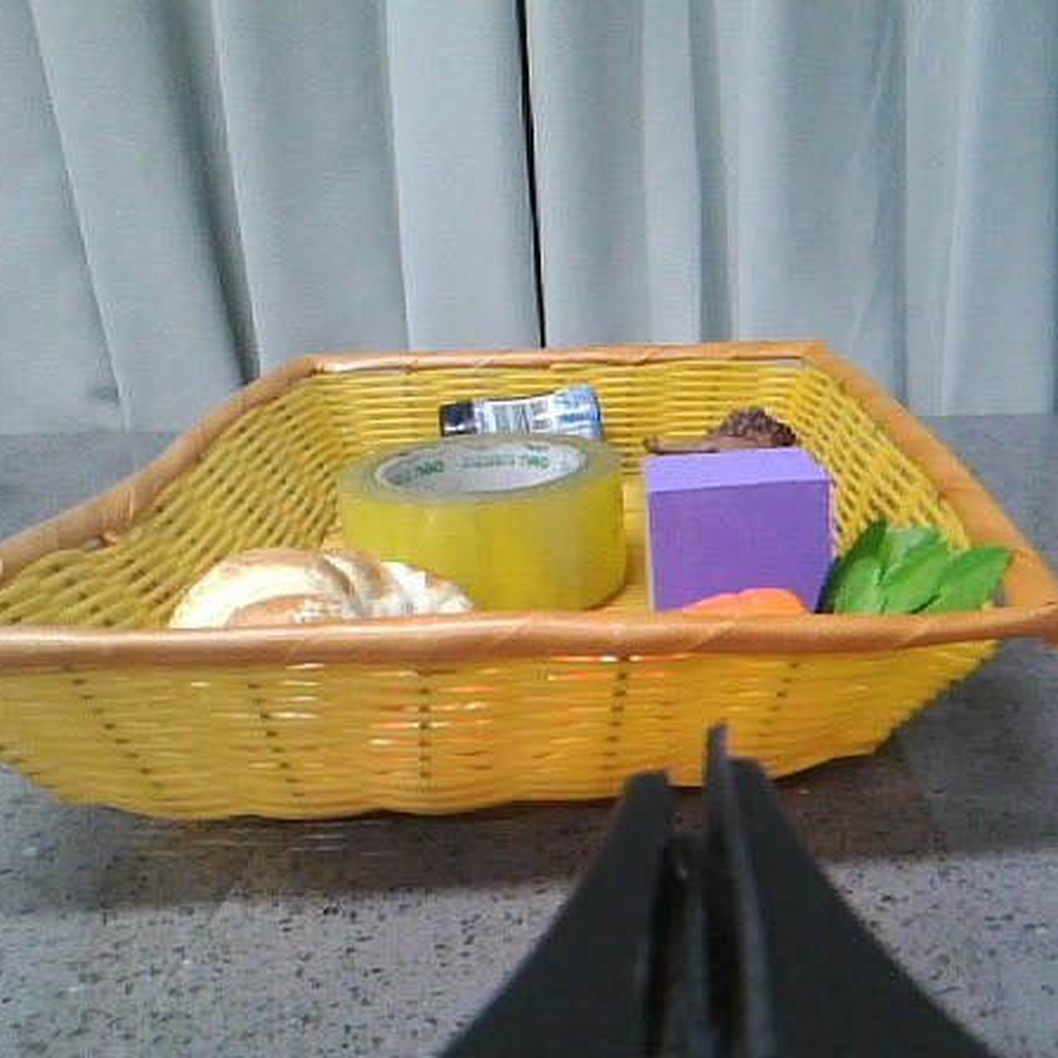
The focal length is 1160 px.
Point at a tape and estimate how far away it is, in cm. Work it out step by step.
Pixel: (506, 513)
Edge pixels: (343, 521), (622, 521)
Apparent size = 622 - 343 = 279 px
True size ≈ 10.4 cm
Distance from the camera = focal length × true size / apparent size = 1160 × 10.4 / 279 = 43.2 cm
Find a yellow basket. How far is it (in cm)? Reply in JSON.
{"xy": [464, 709], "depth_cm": 27.4}
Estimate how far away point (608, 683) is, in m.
0.273
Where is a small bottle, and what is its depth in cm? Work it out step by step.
Pixel: (565, 412)
Edge pixels: (440, 410), (598, 410)
Apparent size = 598 - 440 = 158 px
True size ≈ 7.9 cm
Distance from the camera = focal length × true size / apparent size = 1160 × 7.9 / 158 = 58.0 cm
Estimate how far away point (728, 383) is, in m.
0.627
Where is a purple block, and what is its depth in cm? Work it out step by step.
Pixel: (738, 520)
Edge pixels: (649, 536), (833, 525)
Apparent size = √((833 - 649)² + (536 - 525)²) = 184 px
True size ≈ 6.0 cm
Distance from the camera = focal length × true size / apparent size = 1160 × 6.0 / 184 = 37.8 cm
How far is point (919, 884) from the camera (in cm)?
29.2
